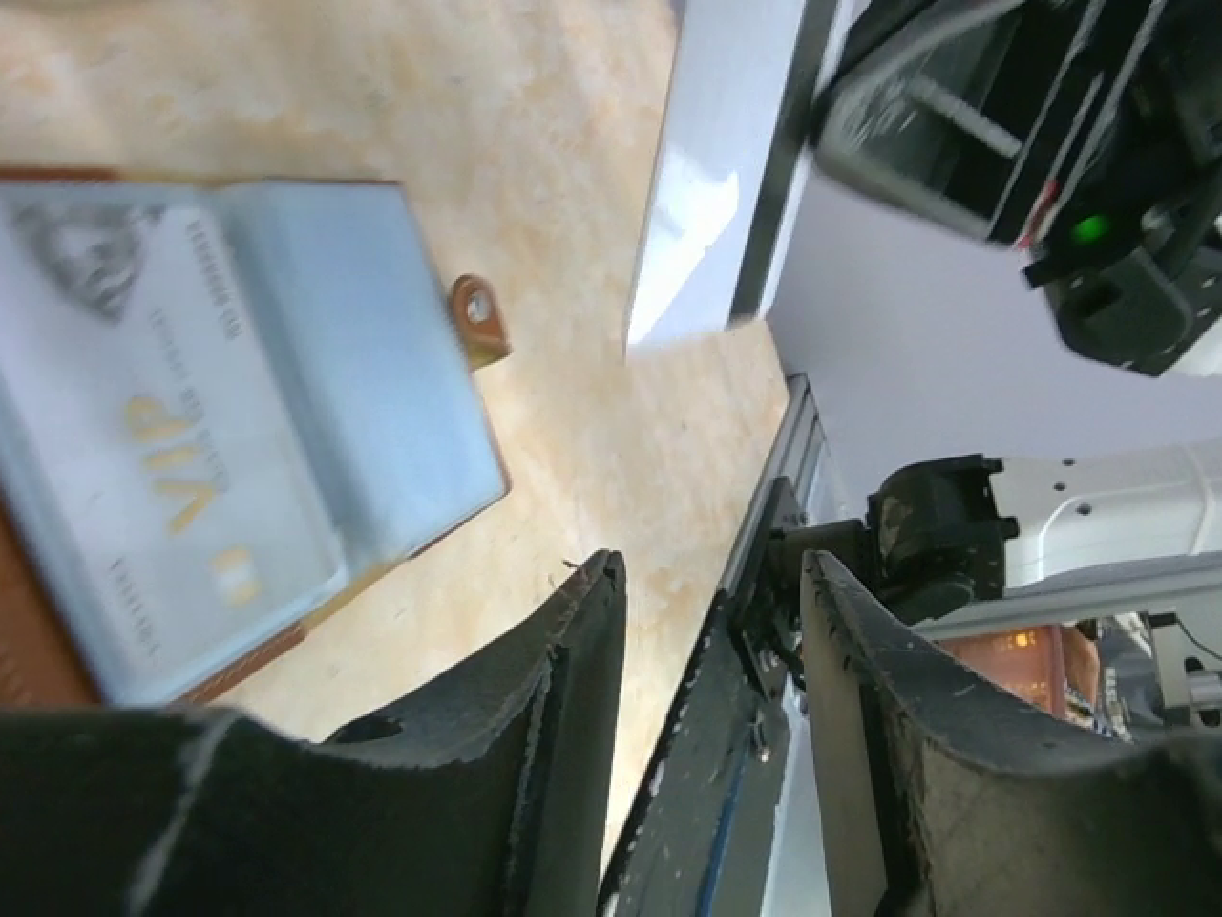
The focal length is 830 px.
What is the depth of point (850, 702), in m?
0.092
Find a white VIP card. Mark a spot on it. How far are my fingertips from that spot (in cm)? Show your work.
Where the fingertips would meet: at (710, 566), depth ≈ 14.9 cm
White VIP card: at (98, 287), depth ≈ 15.0 cm
Forward = object depth - fingertip depth = 15.0 - 14.9 = 0.1 cm
Right of the fingertips ≈ -11.2 cm
Down from the fingertips ≈ -5.1 cm
Total distance = √(forward² + right² + down²) = √(0.1² + (-11.2)² + (-5.1)²) = 12.3 cm
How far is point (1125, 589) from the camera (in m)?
0.864
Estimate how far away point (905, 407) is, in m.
0.830
